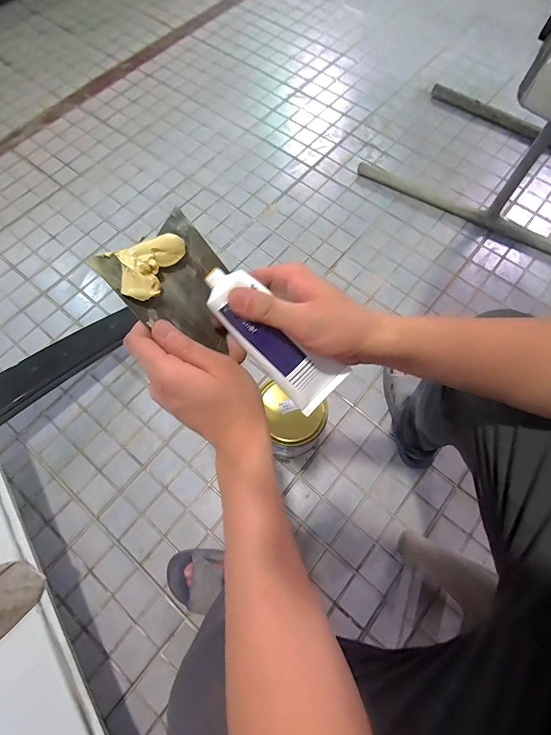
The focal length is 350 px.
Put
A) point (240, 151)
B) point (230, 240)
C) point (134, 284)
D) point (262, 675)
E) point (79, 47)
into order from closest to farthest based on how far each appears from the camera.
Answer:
point (262, 675)
point (134, 284)
point (230, 240)
point (240, 151)
point (79, 47)

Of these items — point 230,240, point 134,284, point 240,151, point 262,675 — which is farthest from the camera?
point 240,151

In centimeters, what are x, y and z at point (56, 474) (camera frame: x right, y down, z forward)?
(-55.7, 27.2, 89.6)

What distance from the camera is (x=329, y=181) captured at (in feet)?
4.173

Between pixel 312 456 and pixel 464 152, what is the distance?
4.335ft

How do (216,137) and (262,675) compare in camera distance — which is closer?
(262,675)

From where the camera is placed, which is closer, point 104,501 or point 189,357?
point 189,357

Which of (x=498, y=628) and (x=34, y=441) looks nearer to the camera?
(x=498, y=628)

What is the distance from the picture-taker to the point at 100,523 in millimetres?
844

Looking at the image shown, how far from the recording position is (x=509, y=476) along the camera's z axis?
1.285 ft

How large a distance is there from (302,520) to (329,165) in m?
1.217

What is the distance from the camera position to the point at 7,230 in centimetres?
121.4

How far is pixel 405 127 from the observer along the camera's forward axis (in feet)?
4.674

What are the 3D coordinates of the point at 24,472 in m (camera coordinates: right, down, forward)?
(-0.635, 0.266, 0.892)

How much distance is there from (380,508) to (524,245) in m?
1.006

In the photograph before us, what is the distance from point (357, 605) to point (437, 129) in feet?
5.684

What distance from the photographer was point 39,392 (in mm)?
863

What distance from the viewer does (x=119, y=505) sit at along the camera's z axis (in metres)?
0.856

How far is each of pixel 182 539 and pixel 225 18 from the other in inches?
89.15

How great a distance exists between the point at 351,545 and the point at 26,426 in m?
0.890

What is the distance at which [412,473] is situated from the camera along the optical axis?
883 millimetres

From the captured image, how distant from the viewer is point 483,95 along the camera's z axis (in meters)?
1.518

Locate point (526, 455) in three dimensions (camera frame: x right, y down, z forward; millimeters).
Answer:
(273, 95, 383)
